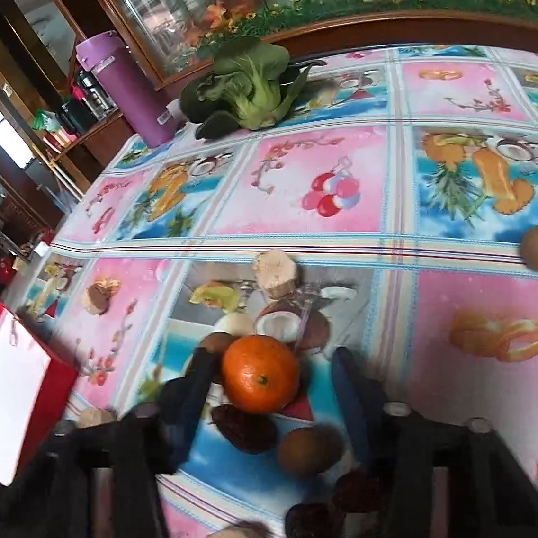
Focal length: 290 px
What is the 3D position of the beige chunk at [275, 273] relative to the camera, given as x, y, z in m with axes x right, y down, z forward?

(0.002, -0.003, 0.149)

